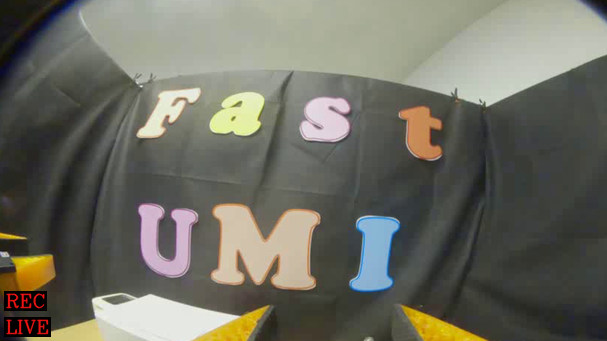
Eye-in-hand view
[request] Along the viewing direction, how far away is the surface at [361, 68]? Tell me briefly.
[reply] About 2189 millimeters.
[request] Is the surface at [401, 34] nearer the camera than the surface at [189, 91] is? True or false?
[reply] False.
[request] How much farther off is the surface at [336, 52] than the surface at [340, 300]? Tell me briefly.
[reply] Just about 1241 millimeters.
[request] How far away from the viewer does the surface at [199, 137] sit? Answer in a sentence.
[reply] I'd say 907 millimeters.
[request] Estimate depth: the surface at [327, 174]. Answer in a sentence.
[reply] The depth is 849 millimeters.
